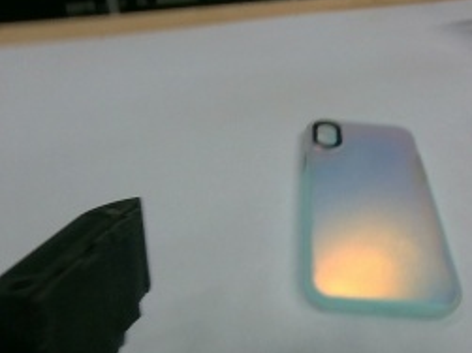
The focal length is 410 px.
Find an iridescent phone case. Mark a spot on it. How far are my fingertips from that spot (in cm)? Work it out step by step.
Where the fingertips would meet: at (328, 232), depth ≈ 11.4 cm
Iridescent phone case: at (377, 269), depth ≈ 20.8 cm
Forward = object depth - fingertip depth = 20.8 - 11.4 = 9.4 cm
Right of the fingertips ≈ 3.3 cm
Down from the fingertips ≈ 2.5 cm
Straight-line distance = √(forward² + right² + down²) = √(9.4² + 3.3² + 2.5²) = 10.3 cm
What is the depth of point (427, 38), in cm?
43.5
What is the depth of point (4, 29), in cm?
39.7
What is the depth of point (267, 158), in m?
0.265
